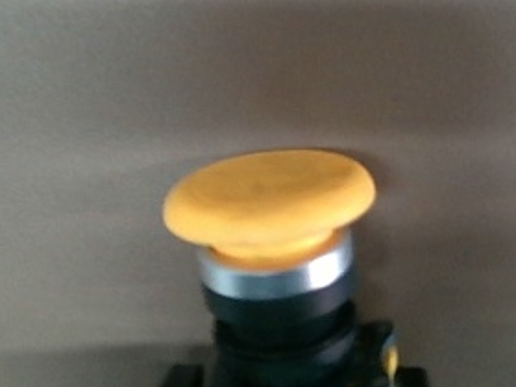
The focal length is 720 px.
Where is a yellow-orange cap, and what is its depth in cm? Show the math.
Pixel: (267, 210)
Endpoints: (163, 210), (367, 210)
Size in pixels = 367 - 163 = 204 px
True size ≈ 3.6 cm
Depth = focal length × true size / size in pixels = 720 × 3.6 / 204 = 12.7 cm
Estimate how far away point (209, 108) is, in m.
0.145
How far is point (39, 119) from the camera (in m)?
0.146
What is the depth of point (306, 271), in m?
0.124
